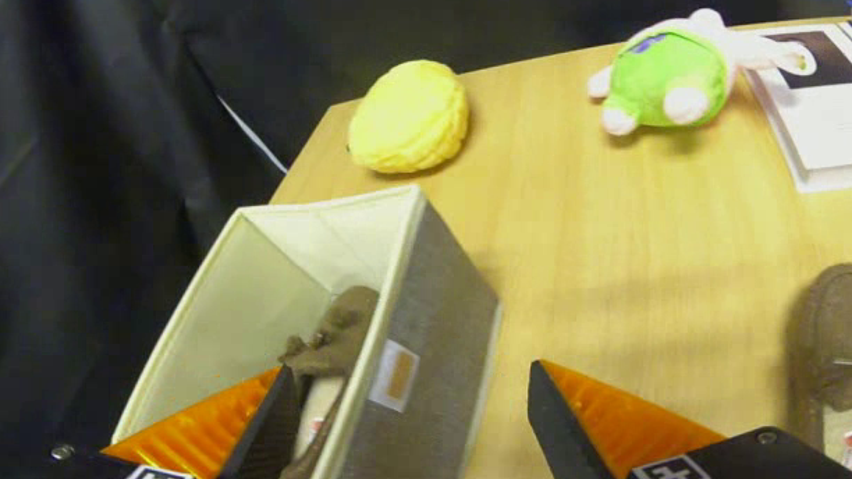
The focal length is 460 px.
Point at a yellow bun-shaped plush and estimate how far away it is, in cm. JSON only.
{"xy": [407, 126], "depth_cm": 51.2}
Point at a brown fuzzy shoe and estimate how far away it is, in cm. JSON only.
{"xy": [320, 358], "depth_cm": 37.4}
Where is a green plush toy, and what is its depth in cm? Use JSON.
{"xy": [660, 87], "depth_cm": 35.9}
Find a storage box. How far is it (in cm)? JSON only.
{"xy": [295, 254], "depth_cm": 39.5}
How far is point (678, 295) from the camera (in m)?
0.307
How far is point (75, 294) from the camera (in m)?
0.711
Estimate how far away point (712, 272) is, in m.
0.304
